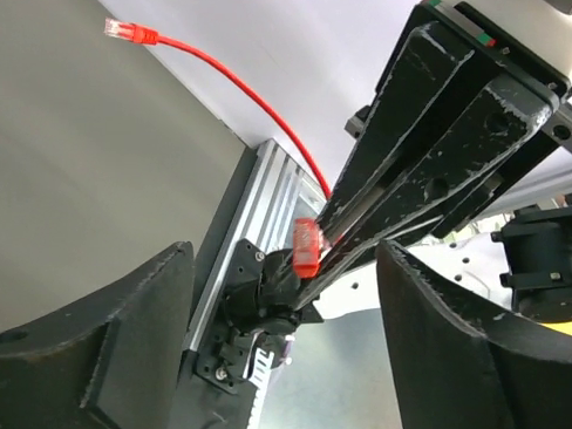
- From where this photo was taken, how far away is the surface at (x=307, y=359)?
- Depth: 27.1 in.
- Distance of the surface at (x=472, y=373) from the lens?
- It's roughly 2.8 in from the lens.
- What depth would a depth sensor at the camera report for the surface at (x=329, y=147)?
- 30.8 in.
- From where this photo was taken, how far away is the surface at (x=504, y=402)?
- About 2.4 in.
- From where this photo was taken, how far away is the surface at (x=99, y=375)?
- It's 3.0 in away.
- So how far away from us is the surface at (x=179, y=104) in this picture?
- Maybe 25.9 in.
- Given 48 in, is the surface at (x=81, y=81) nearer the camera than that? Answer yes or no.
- Yes
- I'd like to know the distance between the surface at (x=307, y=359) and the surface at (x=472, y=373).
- Around 25.5 in.
